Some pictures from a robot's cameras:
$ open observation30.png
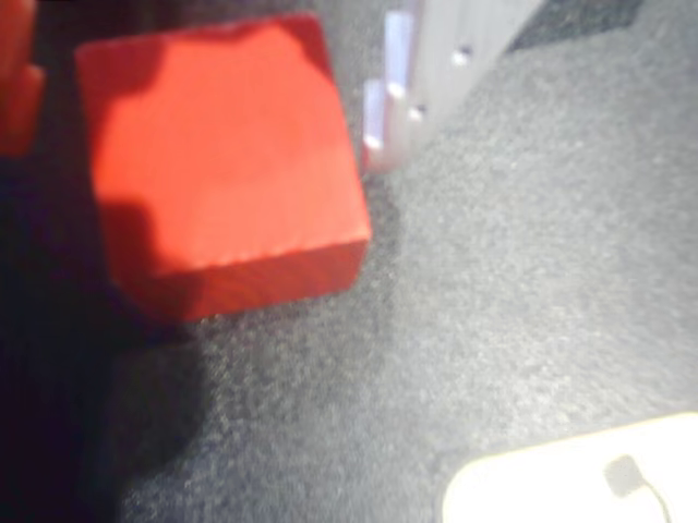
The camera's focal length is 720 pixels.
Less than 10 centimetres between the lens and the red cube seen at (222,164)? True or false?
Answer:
true
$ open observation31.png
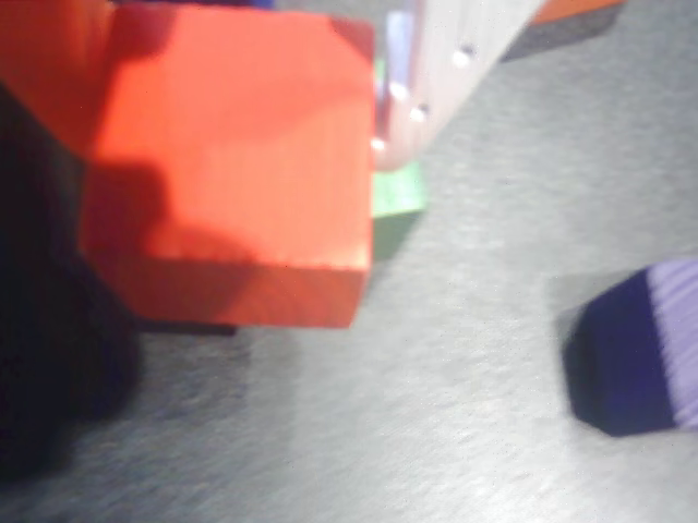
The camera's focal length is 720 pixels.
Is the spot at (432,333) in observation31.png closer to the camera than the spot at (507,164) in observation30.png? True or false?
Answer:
false
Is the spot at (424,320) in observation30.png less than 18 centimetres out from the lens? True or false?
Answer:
true
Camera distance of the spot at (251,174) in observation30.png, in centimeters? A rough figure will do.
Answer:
8 centimetres
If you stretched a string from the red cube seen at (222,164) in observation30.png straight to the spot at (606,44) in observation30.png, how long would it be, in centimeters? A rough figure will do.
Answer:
7 centimetres
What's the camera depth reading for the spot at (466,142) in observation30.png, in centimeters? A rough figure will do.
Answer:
11 centimetres
